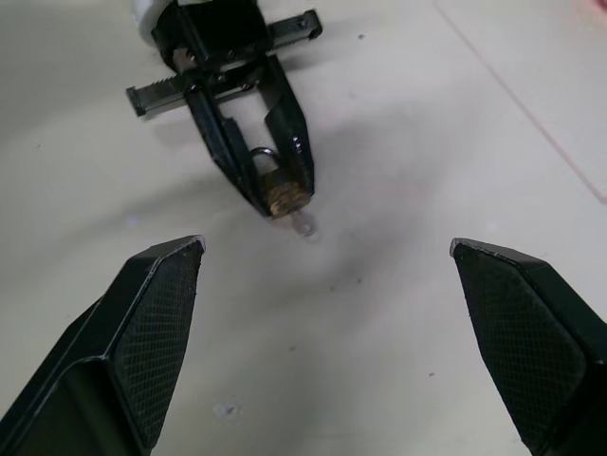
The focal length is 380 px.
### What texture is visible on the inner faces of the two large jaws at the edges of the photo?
The inner faces have a fine, grid-like texture.

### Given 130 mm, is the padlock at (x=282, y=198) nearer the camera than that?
Nope.

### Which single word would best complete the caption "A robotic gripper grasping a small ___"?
Padlock

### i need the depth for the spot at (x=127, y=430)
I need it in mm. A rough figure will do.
63 mm.

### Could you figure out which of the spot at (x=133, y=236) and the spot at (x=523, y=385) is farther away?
The spot at (x=133, y=236).

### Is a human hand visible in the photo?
No, none is visible.

